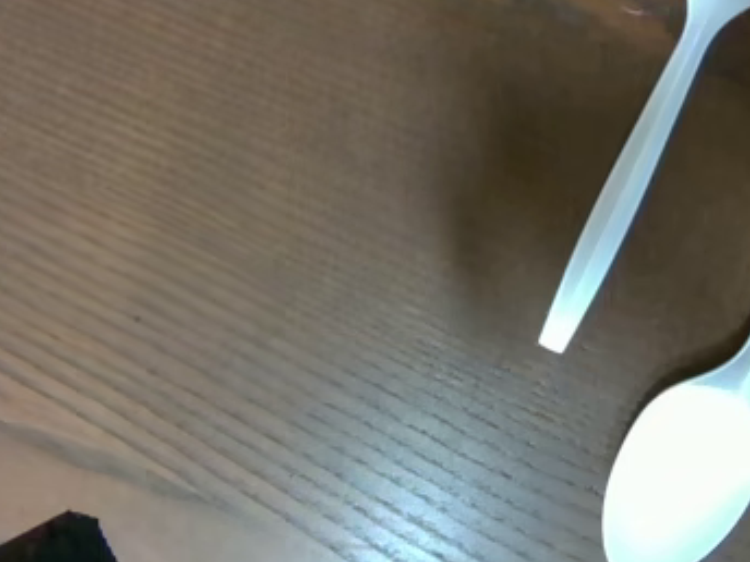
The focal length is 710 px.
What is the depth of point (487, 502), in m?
0.217
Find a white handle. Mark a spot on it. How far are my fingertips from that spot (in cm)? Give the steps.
Where the fingertips would meet: pixel (423, 555), depth ≈ 9.5 cm
White handle: pixel (631, 175), depth ≈ 20.6 cm
Ahead = object depth − fingertip depth = 20.6 − 9.5 = 11.1 cm
Right of the fingertips ≈ 5.9 cm
Down from the fingertips ≈ -7.1 cm
Distance = √(ahead² + right² + down²) = √(11.1² + 5.9² + (-7.1)²) = 14.4 cm
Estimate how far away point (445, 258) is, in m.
0.217
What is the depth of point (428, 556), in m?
0.220
